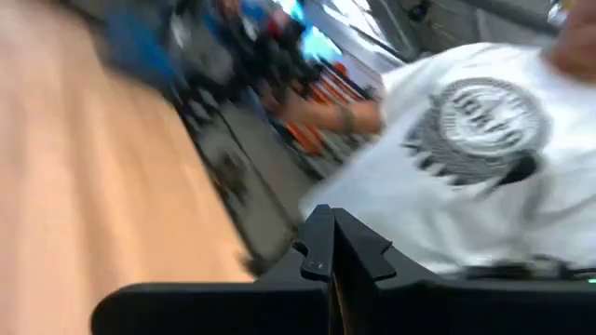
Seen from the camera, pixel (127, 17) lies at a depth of 551 mm.
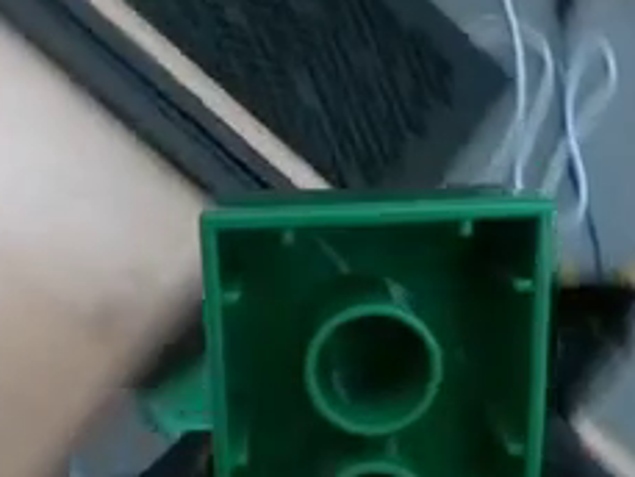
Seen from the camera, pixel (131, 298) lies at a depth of 304 mm.
